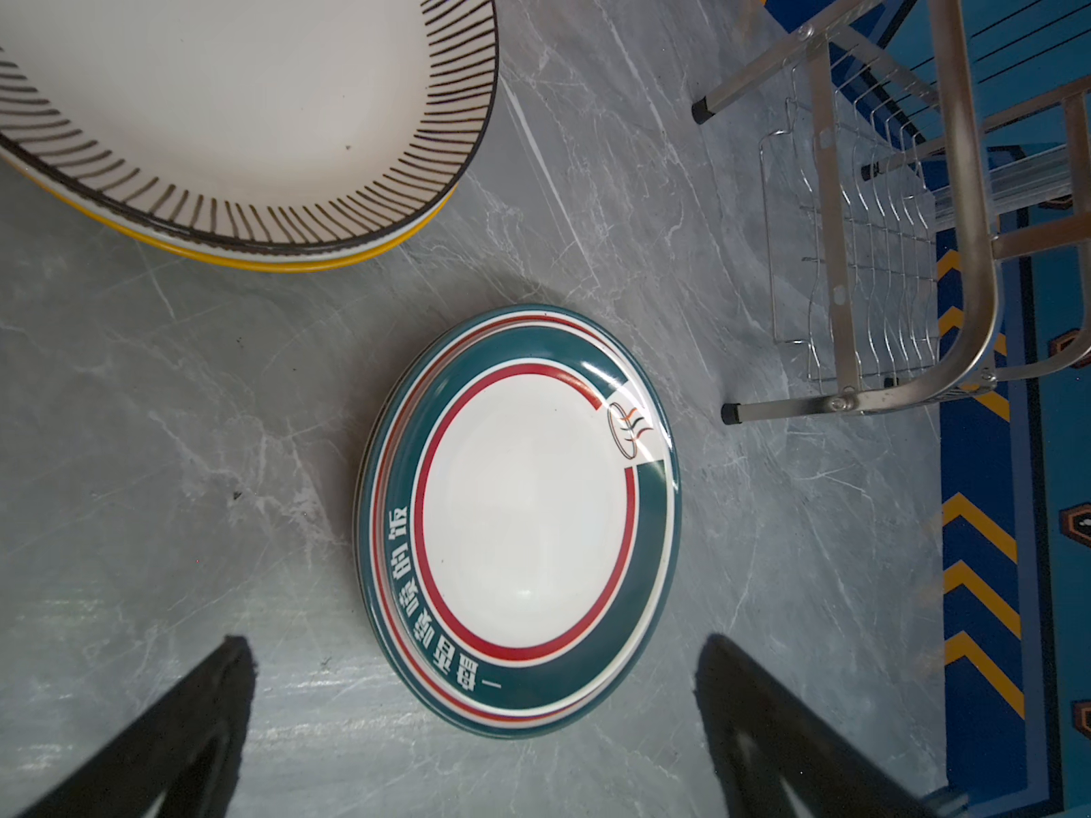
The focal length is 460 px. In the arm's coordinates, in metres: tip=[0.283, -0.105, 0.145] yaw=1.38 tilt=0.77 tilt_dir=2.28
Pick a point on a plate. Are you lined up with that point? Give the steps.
Plate: pixel (519, 506)
Where the gripper would land if lowered vertically: (332, 549)
Error right in the image ≈ 0.093 m
Error up in the image ≈ 0.015 m
Image right, in the arm's axes = (cos(yaw), sin(yaw)) = (cos(1.38), sin(1.38)) = (0.190, 0.982)
Image up, in the arm's axes = (-sin(yaw), cos(yaw)) = (-0.982, 0.190)
Move = error right × image right + error up × image up = 0.093 × (0.190, 0.982) + 0.015 × (-0.982, 0.190) = (0.003, 0.094) m
New position = tip + move = (0.283, -0.105) + (0.003, 0.094) = (0.286, -0.011) m
Length of the move = √(0.003² + 0.094²) = 0.094 m
Lined up (within 0.02 m)? 0.094 ≥ 0.02, so no
